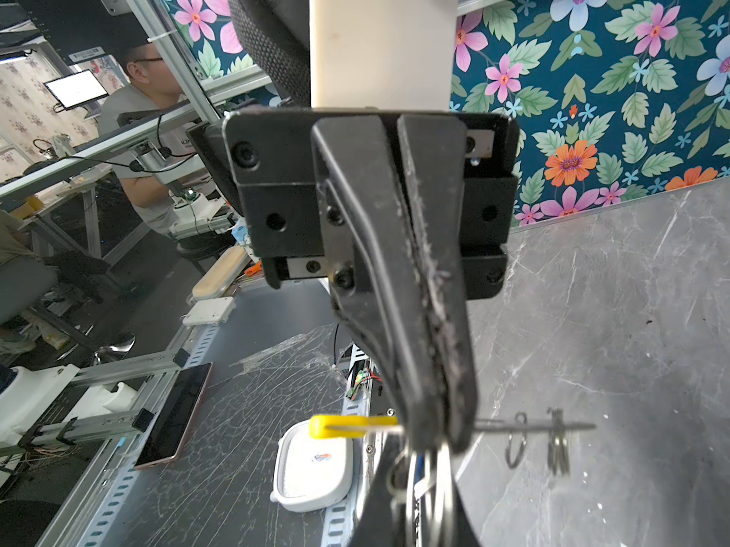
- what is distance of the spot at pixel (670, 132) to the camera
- 51.3cm
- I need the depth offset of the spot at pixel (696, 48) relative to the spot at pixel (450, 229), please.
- 36.7cm
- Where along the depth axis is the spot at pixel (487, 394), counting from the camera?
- 40.9cm
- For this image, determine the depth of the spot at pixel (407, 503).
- 6.5cm
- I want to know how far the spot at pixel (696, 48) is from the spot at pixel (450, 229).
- 74.2cm
